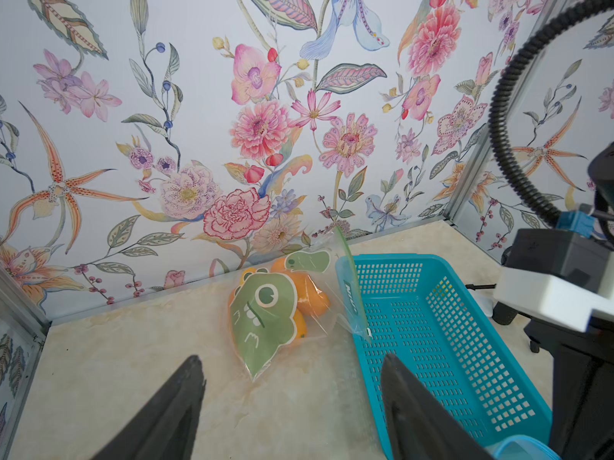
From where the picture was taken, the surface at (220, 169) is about 50 cm away.
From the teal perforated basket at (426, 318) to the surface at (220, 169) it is 55 cm.
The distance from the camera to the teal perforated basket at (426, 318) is 61 cm.
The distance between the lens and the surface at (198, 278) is 64 cm.
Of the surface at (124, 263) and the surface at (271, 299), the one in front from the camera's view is the surface at (271, 299).
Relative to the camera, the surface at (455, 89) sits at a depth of 66 cm.
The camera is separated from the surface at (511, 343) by 59 cm.
